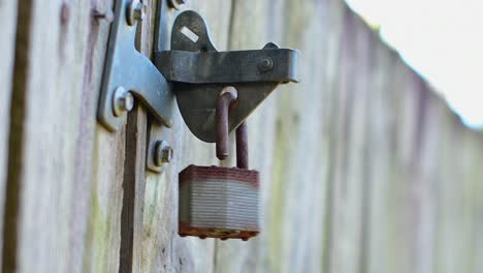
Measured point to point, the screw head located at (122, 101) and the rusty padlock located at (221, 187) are sixty-four millimetres apart.
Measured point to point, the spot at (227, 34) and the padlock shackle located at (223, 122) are two hundred twelve millimetres apart.
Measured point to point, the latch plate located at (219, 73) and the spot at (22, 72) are two hundred five millimetres apart.
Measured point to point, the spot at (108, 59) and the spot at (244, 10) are three hundred ten millimetres apart.
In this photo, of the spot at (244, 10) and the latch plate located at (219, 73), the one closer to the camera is the latch plate located at (219, 73).
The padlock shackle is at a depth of nine hundred twenty-seven millimetres.
